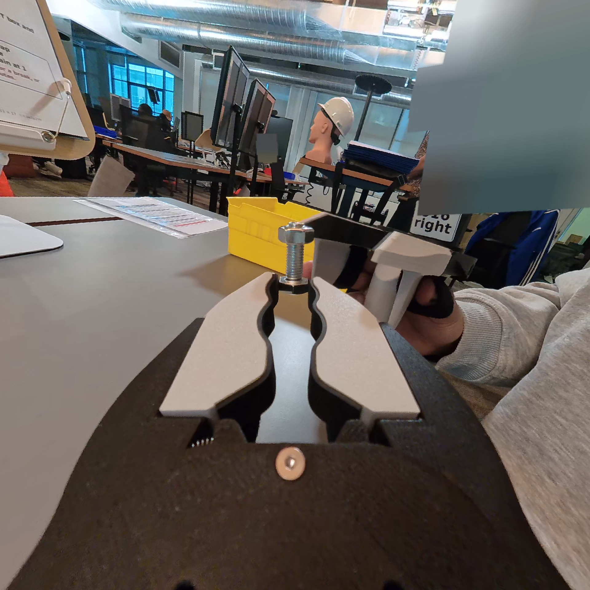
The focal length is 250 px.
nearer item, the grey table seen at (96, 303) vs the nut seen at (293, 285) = nut
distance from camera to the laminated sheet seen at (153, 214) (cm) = 60.5
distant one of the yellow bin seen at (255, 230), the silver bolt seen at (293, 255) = yellow bin
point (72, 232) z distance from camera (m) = 0.408
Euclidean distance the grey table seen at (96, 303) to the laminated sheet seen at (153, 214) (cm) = 41.9
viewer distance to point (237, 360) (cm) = 7.8
